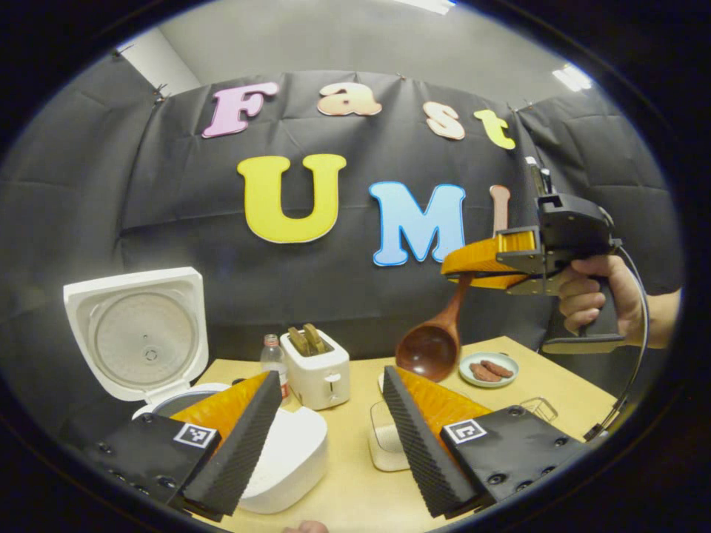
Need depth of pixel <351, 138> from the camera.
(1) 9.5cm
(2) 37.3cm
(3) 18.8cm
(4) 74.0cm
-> (4)
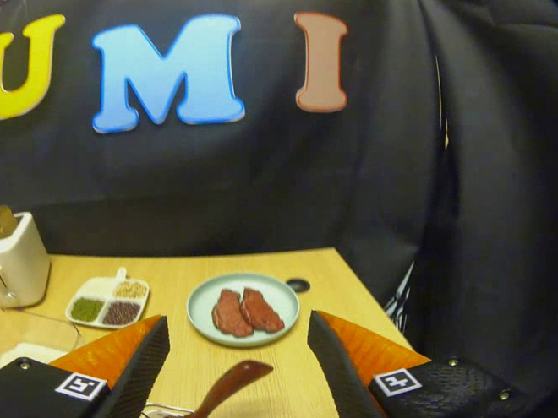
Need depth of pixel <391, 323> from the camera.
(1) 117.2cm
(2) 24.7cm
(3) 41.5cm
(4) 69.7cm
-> (3)
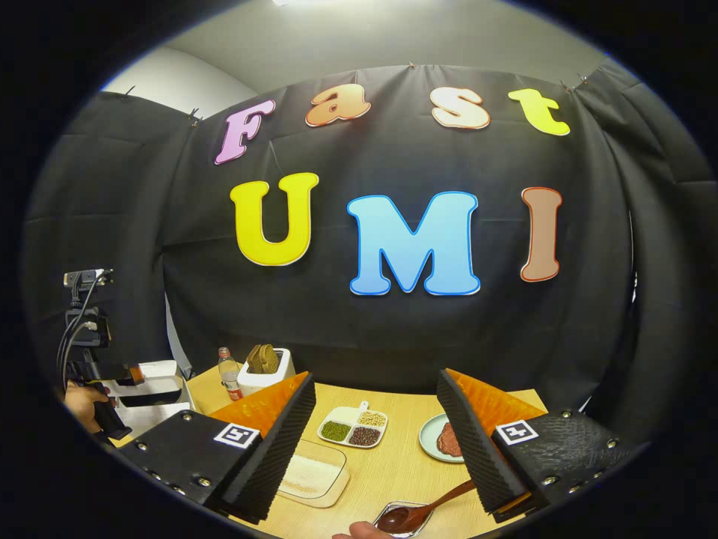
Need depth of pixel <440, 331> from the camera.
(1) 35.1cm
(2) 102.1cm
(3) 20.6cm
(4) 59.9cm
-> (4)
